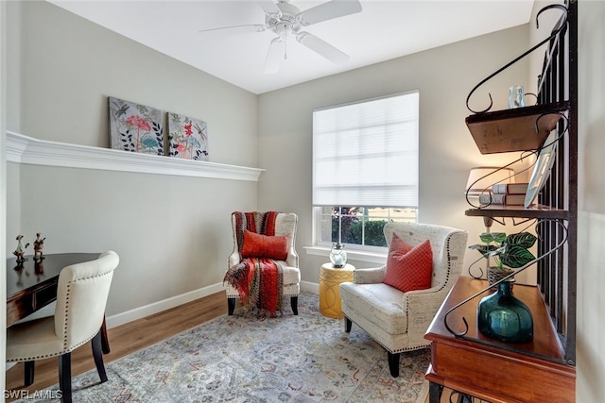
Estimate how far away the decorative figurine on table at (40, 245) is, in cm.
207.4
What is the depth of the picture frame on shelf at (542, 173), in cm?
108.9
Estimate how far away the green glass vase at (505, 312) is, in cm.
96.8
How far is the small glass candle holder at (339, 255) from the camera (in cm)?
308.8
